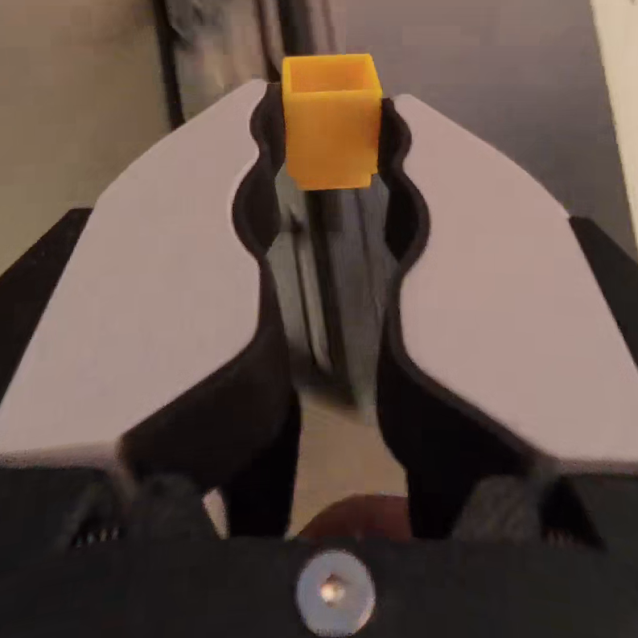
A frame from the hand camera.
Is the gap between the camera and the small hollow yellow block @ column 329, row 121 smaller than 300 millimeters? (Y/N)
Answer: Y.
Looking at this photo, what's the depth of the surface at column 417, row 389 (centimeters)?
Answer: The distance from the camera to the surface at column 417, row 389 is 7.4 centimeters.
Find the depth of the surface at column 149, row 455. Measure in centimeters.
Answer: The surface at column 149, row 455 is at a depth of 6.9 centimeters.
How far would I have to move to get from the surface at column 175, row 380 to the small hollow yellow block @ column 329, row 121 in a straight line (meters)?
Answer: distance from the surface at column 175, row 380 to the small hollow yellow block @ column 329, row 121 is roughly 0.072 meters
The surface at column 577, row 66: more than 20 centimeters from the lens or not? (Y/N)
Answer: Y.
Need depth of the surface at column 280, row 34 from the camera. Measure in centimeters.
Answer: The surface at column 280, row 34 has a depth from the camera of 23.0 centimeters.
